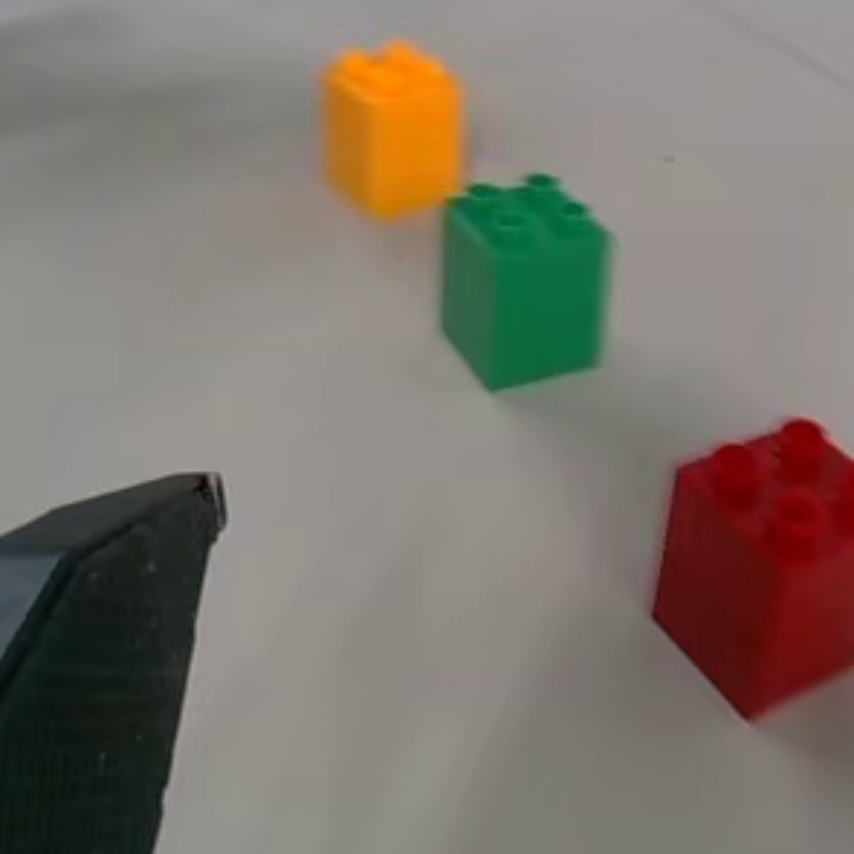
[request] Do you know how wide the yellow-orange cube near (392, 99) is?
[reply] 0.040 m.
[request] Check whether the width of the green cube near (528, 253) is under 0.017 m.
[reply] No.
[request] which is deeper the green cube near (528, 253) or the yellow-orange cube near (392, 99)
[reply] The yellow-orange cube.
